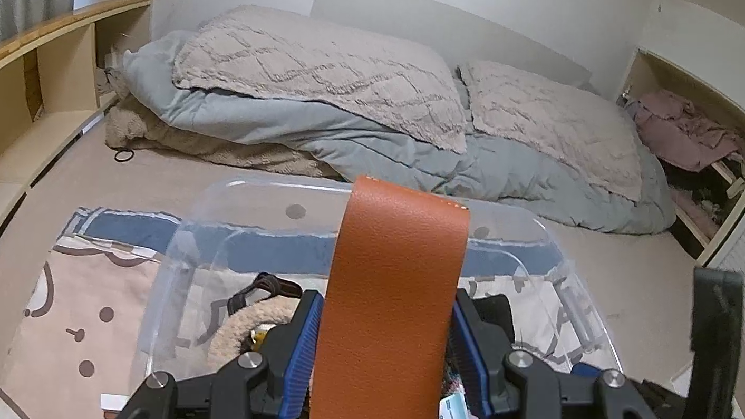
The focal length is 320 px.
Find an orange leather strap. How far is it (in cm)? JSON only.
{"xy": [393, 308], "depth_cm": 10.4}
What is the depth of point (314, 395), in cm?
9.7
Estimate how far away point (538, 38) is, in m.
0.995
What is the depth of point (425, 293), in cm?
10.5
